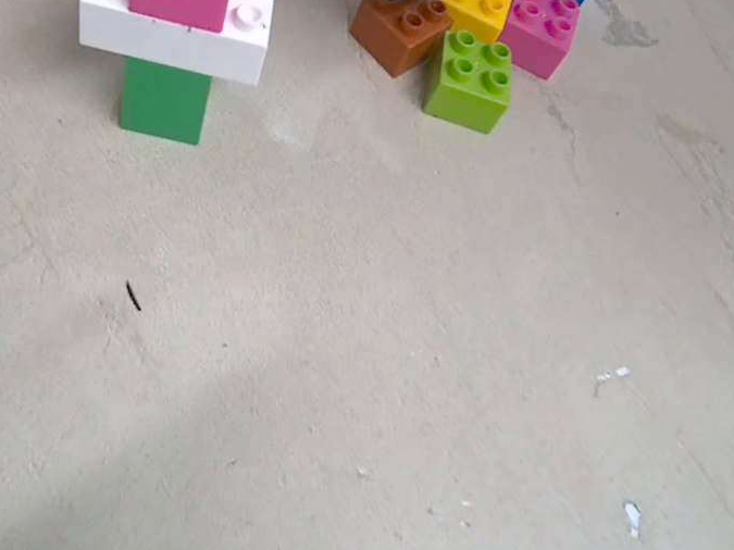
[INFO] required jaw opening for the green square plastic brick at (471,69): 0.034 meters
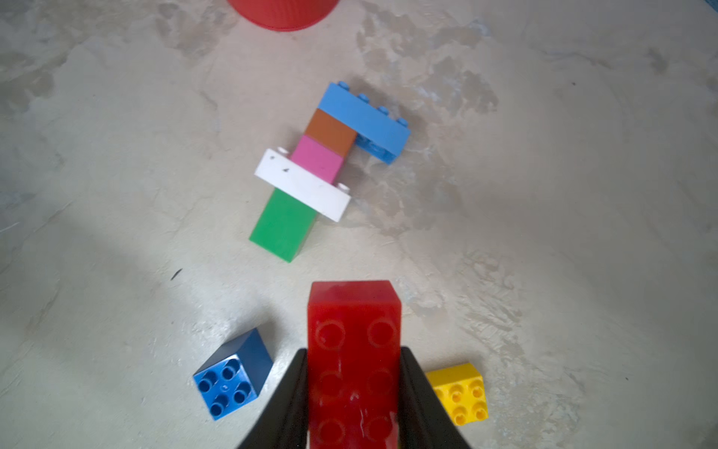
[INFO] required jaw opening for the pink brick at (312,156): 0.019 meters
